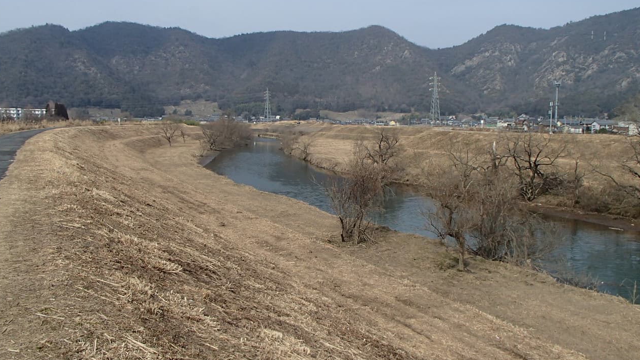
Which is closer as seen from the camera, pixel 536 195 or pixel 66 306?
pixel 66 306

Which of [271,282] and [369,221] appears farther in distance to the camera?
[369,221]

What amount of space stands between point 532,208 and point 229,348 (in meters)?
27.7

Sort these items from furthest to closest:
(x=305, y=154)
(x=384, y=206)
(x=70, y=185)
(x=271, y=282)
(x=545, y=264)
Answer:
(x=305, y=154), (x=384, y=206), (x=545, y=264), (x=70, y=185), (x=271, y=282)

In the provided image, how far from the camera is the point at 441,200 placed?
16766mm

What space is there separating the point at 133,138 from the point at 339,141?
34.5 meters

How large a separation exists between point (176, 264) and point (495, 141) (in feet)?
134

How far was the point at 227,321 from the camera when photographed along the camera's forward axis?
6229mm

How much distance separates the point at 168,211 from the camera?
51.7 feet

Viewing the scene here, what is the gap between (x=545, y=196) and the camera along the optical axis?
3138 centimetres

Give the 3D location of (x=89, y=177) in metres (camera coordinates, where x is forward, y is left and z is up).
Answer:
(15.58, 7.66, 0.07)

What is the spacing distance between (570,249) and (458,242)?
800 centimetres

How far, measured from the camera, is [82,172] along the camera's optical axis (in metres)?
16.7

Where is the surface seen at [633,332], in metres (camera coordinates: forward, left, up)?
(10.93, -7.41, -3.60)

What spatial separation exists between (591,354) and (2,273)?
10.8 m

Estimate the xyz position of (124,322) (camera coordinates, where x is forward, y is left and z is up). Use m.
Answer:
(5.13, 2.14, -1.56)

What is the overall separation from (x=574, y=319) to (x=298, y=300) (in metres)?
7.35

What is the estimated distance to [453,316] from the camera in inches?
414

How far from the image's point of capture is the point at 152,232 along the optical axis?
1055 cm

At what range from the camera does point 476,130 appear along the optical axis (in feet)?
208

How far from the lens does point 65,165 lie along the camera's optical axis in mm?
16388

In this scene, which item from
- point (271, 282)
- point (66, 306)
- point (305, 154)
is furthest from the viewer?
point (305, 154)

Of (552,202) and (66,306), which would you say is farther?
(552,202)
